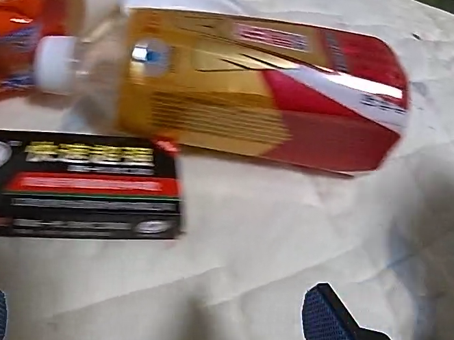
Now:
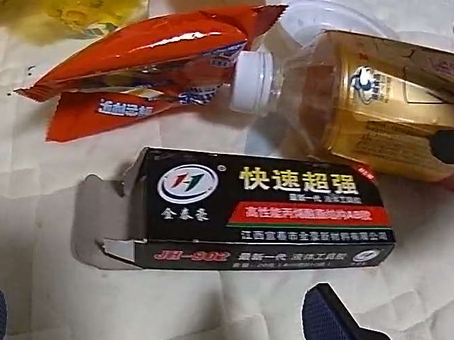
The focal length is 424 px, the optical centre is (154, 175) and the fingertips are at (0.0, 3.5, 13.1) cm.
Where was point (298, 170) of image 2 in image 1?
[91, 144]
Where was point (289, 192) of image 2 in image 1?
[72, 164]
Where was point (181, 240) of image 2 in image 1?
out of view
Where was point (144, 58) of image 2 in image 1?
out of view
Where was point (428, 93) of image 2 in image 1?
[224, 60]
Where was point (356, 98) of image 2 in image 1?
[136, 69]
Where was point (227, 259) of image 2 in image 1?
[7, 225]
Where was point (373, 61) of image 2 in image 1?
[162, 32]
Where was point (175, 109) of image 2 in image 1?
[5, 94]
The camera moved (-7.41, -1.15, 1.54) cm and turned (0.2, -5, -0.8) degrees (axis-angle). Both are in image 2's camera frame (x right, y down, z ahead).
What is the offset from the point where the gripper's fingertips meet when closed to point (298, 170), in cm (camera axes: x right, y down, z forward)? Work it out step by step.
Same point in image 1: (91, 144)
Lens distortion: small
Without the rotation = (91, 144) rotated by (-0.2, 5, 0.8) degrees = (129, 145)
Parallax in x = 129 - 298 = -169 px
Pixels from centre = 129 - 154 = -25 px
Depth = (focal length * move right - pixels from centre * move ahead) / parallax = (424 * (-7.41) - (-25) * 1.54) / (-169) = (-3141.84 - (-38.5)) / (-169) = -3103.34 / (-169) = 18.4 cm
Right of the camera ~ 6.5 cm
Down from the camera ~ -0.2 cm
From the fingertips = (right, down, depth) - fingertips = (6.5, -0.2, 18.4) - (0.0, 3.5, 13.1) = (6.5, -3.7, 5.3) cm
Between the fingers? no
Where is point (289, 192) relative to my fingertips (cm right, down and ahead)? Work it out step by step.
Same point in image 1: (72, 164)
Lens distortion: small
Without the rotation = (72, 164) rotated by (-0.2, 5, 0.8) degrees = (110, 165)
Parallax in x = 110 - 289 = -179 px
Pixels from centre = 110 - 154 = -44 px
Depth = (focal length * move right - pixels from centre * move ahead) / parallax = (424 * (-7.41) - (-44) * 1.54) / (-179) = (-3141.84 - (-67.76)) / (-179) = -3074.08 / (-179) = 17.2 cm
Right of the camera ~ 5.7 cm
Down from the camera ~ 0.7 cm
From the fingertips = (right, down, depth) - fingertips = (5.7, 0.7, 17.2) - (0.0, 3.5, 13.1) = (5.7, -2.8, 4.1) cm
Between the fingers? no
